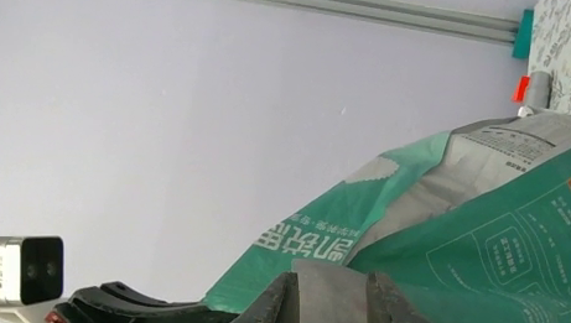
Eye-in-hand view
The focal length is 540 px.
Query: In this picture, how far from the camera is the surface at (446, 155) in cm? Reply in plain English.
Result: The depth at the surface at (446, 155) is 37.5 cm.
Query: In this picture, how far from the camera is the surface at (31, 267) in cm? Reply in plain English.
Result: The depth at the surface at (31, 267) is 34.3 cm.
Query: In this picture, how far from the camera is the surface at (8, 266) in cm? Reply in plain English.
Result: The depth at the surface at (8, 266) is 33.7 cm.
